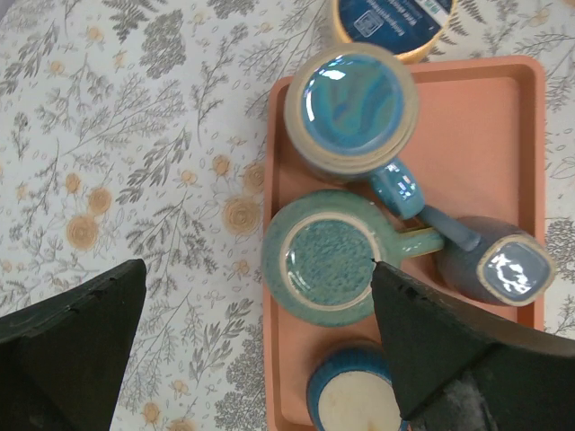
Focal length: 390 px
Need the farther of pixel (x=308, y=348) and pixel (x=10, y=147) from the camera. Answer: pixel (x=10, y=147)
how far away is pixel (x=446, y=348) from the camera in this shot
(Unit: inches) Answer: 3.5in
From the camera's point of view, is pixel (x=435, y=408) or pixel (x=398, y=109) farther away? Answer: pixel (x=398, y=109)
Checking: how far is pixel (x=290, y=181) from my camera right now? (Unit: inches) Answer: 14.4in
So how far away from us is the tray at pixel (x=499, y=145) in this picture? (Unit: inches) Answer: 13.6in
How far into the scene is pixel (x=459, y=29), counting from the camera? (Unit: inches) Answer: 14.4in
